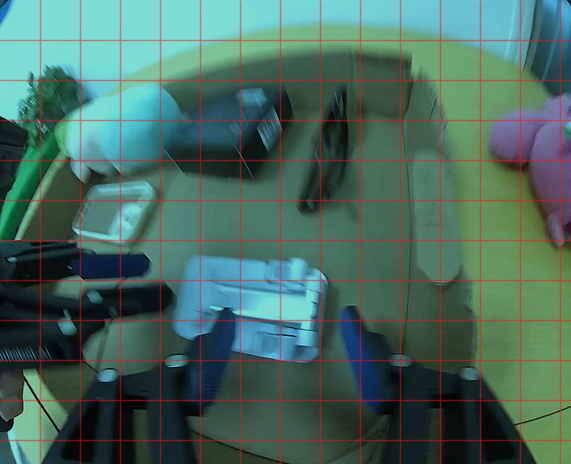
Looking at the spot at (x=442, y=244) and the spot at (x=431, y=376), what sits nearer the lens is the spot at (x=431, y=376).
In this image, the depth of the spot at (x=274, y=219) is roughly 212 millimetres.
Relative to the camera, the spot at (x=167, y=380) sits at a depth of 63 millimetres.
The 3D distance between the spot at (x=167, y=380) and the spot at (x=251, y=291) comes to 107 millimetres.
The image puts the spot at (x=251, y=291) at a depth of 169 millimetres.
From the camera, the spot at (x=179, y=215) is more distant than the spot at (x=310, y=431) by 109 millimetres.
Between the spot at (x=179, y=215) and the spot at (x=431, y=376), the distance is 243 millimetres.
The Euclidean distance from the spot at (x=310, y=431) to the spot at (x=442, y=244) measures 144 millimetres.
